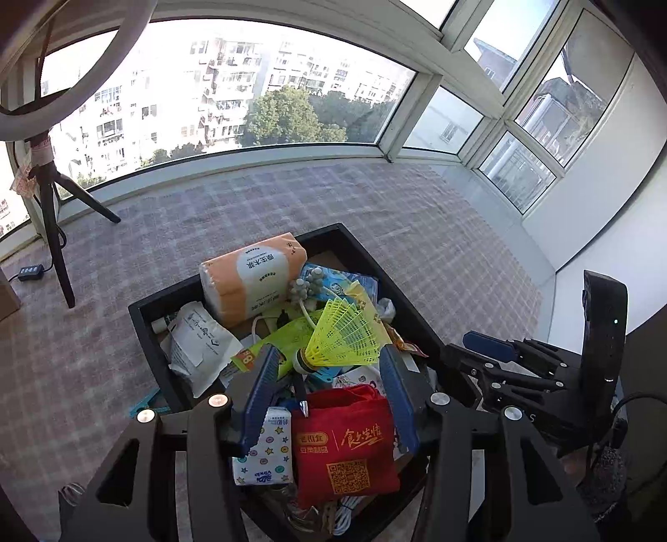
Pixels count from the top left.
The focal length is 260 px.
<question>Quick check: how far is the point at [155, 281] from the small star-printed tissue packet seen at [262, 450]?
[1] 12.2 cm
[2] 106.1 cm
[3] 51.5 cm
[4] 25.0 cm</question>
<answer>4</answer>
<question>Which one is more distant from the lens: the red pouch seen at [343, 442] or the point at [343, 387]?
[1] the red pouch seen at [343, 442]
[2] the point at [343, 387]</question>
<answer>2</answer>
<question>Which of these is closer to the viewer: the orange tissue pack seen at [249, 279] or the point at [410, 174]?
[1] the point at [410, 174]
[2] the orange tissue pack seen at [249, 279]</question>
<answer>2</answer>
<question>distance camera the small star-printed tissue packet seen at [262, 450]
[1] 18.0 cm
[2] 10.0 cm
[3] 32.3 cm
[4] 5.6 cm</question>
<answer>1</answer>
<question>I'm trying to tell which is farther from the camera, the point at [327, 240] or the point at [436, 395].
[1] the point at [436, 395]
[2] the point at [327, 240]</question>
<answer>2</answer>
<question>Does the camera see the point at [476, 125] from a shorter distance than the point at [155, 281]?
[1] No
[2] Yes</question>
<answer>1</answer>
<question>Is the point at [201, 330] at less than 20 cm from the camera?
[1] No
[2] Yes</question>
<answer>1</answer>
